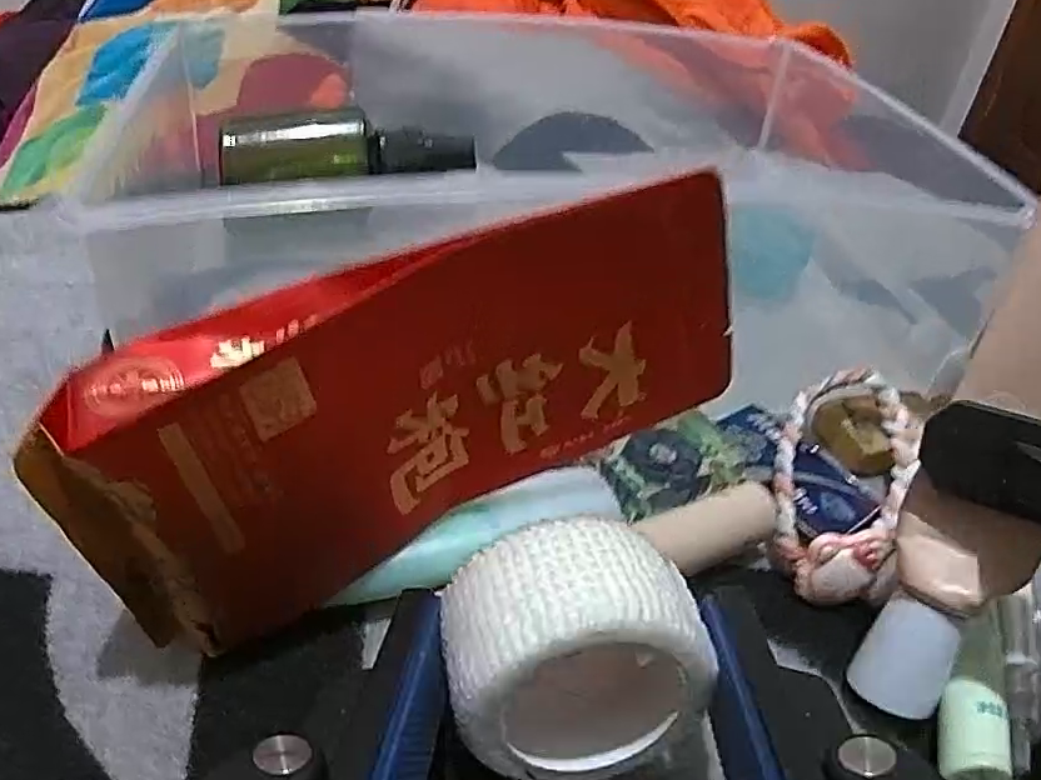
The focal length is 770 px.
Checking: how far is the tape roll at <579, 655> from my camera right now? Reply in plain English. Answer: Its depth is about 10 centimeters.
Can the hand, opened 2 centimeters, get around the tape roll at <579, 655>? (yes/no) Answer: no
